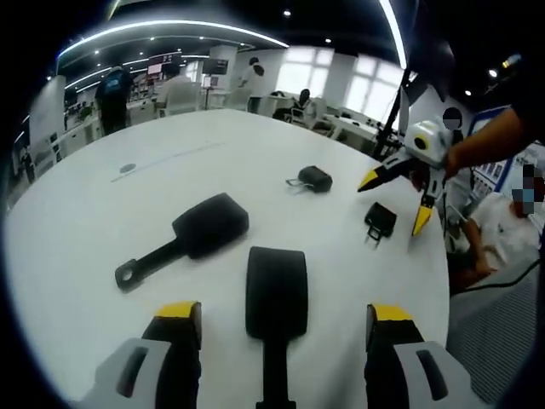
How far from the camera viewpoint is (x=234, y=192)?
25.6 centimetres

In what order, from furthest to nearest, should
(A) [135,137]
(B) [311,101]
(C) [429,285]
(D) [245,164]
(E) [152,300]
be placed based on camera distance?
(B) [311,101]
(A) [135,137]
(D) [245,164]
(C) [429,285]
(E) [152,300]

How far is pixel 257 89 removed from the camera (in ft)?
10.903

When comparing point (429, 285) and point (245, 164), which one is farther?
point (245, 164)

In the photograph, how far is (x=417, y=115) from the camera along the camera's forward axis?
6.741 feet

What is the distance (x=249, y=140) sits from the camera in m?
0.464

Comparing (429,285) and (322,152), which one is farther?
(322,152)

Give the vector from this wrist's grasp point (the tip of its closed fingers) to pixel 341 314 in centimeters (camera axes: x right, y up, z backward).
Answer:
(5.2, -2.8, -2.7)

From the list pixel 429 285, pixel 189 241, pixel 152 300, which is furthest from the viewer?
pixel 429 285

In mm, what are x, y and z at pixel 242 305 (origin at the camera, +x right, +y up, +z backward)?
(-32, -70, -135)

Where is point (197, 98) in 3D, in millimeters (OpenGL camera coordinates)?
(-1244, 1815, -2025)

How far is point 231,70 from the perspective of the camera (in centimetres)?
313.8

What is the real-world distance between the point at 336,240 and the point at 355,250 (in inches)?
1.07

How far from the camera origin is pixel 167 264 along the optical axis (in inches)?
5.74

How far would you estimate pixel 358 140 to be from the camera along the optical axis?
8.055 ft

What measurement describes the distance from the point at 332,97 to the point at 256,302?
4.394m

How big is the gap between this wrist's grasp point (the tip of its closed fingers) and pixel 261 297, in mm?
18

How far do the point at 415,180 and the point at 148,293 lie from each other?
43.6 centimetres

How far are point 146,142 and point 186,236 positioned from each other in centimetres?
44.8

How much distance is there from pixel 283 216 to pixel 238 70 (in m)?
4.645

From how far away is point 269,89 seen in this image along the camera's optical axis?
3741 mm

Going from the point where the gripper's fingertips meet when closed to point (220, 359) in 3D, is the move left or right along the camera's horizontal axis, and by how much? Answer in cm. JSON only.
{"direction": "left", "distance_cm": 4.7}

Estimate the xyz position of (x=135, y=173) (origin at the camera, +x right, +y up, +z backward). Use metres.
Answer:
(-0.274, 0.089, -0.252)

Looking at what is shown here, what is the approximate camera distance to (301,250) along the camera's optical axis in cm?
19.5

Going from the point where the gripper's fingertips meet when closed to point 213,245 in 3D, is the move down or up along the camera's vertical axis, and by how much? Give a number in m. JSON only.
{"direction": "up", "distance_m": 0.033}

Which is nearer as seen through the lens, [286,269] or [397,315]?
[397,315]

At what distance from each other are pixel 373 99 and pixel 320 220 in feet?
13.514
